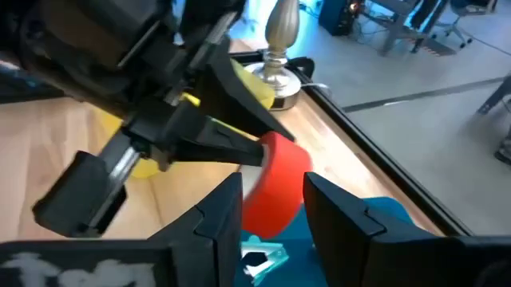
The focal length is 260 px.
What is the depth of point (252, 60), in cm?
62.0
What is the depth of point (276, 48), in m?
0.47
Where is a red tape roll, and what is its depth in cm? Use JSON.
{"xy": [274, 200], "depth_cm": 13.9}
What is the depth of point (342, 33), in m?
3.13
